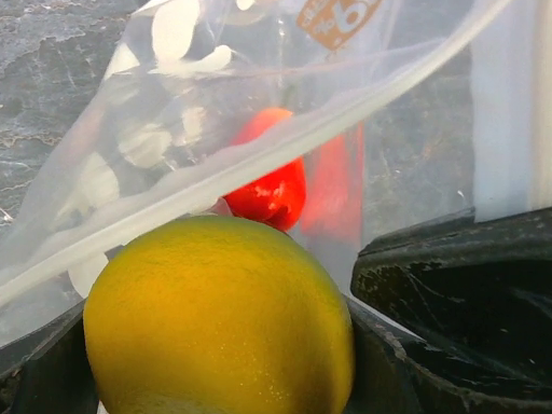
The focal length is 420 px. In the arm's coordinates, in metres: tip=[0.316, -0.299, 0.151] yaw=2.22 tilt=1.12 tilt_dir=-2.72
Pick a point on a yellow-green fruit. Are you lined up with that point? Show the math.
Yellow-green fruit: at (216, 325)
Spot straight below the gripper: (217, 302)
Offset right in the picture ≈ -0.022 m
Offset up in the picture ≈ -0.008 m
Picture right, in the arm's axes = (cos(yaw), sin(yaw)) = (cos(2.22), sin(2.22)) = (-0.605, 0.797)
Picture up, in the arm's axes = (-sin(yaw), cos(yaw)) = (-0.797, -0.605)
Move = offset right × picture right + offset up × picture up = -0.022 × (-0.605, 0.797) + (-0.008) × (-0.797, -0.605) = (0.020, -0.013) m
New position = tip + move = (0.316, -0.299) + (0.020, -0.013) = (0.336, -0.312) m
Length of the move = √(0.020² + (-0.013)²) = 0.024 m
Lined up (within 0.02 m)? 0.024 ≥ 0.02, so no
